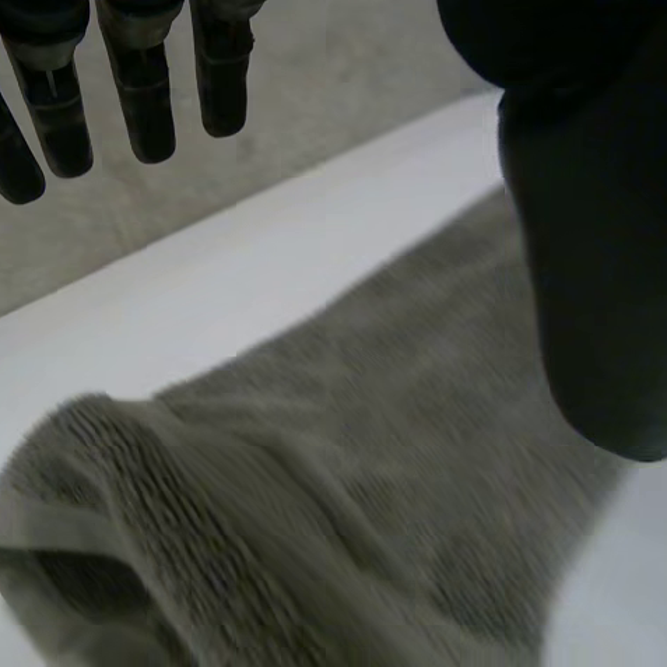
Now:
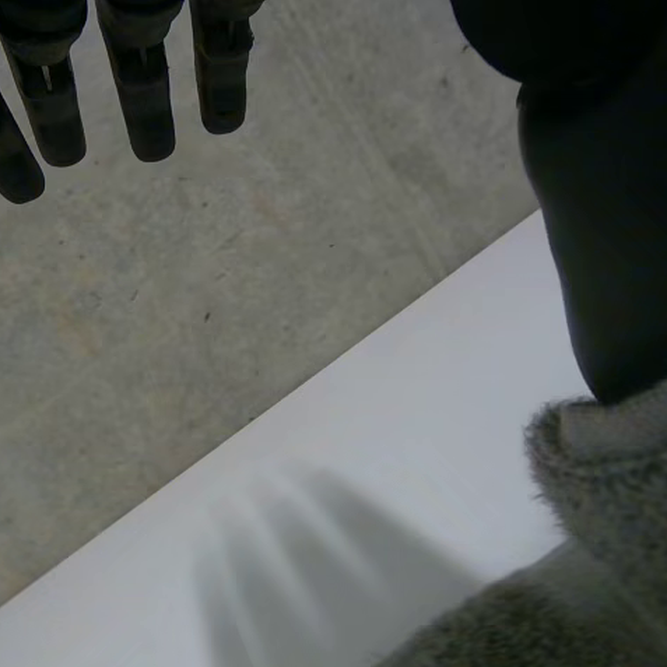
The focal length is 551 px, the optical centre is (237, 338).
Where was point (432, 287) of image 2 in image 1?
[122, 258]
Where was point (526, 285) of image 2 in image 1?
[155, 276]
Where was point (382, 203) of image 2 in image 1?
[93, 192]
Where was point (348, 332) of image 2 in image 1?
[53, 280]
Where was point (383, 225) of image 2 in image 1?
[92, 208]
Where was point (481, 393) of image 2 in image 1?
[85, 340]
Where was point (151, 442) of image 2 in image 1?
out of view
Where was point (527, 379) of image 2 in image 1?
[107, 337]
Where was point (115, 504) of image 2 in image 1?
out of view
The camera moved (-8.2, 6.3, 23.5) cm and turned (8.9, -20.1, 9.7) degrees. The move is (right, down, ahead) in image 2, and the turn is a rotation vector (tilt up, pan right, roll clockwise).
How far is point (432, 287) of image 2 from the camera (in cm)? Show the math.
Same point in image 1: (122, 258)
Lens distortion: small
Corrected for the turn = (122, 258) rotated by (-8.9, 20.1, -9.7) degrees = (313, 349)
Shift in x = 313 − 432 = -119 px
Pixels from centre = 313 − 237 = 76 px
Depth = (focal length × move right − pixels from centre × move ahead) / shift = (551 × (-8.2) − 76 × 23.5) / (-119) = (-4518.2 − 1786) / (-119) = -6304.2 / (-119) = 53.0 cm
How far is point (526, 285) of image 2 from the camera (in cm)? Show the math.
Same point in image 1: (155, 276)
Lens distortion: small
Corrected for the turn = (155, 276) rotated by (-8.9, 20.1, -9.7) degrees = (348, 360)
Shift in x = 348 − 526 = -178 px
Pixels from centre = 348 − 237 = 111 px
Depth = (focal length × move right − pixels from centre × move ahead) / shift = (551 × (-8.2) − 111 × 23.5) / (-178) = (-4518.2 − 2608.5) / (-178) = -7126.7 / (-178) = 40.0 cm
